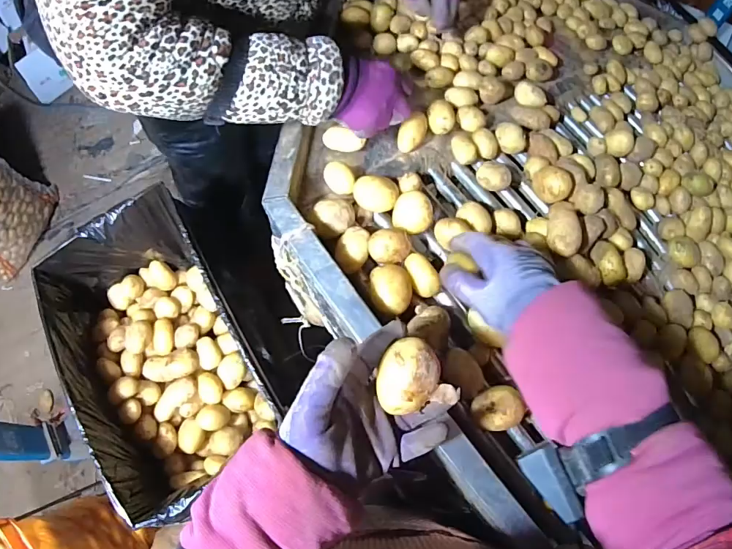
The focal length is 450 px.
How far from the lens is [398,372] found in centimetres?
32.9

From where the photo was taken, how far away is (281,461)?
280 mm

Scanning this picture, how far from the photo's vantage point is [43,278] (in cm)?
54.2

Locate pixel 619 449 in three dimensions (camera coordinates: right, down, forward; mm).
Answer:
(175, 122, 260)

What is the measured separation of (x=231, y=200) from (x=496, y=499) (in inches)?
30.31

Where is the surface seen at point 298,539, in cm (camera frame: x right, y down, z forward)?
(-4.8, 17.7, 26.3)

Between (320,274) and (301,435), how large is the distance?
0.527 feet

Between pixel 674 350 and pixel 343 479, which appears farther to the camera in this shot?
pixel 674 350

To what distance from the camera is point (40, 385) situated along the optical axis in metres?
1.018

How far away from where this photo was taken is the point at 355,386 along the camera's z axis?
0.337 m

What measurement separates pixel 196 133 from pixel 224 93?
11.58 inches

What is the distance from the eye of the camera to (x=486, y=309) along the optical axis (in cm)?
36.9

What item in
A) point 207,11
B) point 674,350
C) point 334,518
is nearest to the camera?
point 334,518

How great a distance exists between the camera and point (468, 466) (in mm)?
360

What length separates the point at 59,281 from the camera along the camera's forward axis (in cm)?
59.9

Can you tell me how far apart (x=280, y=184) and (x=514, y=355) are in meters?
0.280

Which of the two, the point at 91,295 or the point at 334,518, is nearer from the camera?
the point at 334,518

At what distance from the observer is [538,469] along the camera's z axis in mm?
301

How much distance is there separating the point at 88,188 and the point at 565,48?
1414 millimetres

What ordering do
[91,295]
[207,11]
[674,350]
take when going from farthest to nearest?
[91,295] → [674,350] → [207,11]

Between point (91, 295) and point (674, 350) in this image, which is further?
point (91, 295)

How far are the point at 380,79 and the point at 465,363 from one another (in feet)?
0.999

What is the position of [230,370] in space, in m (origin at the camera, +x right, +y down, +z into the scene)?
(-0.217, 0.150, 0.684)
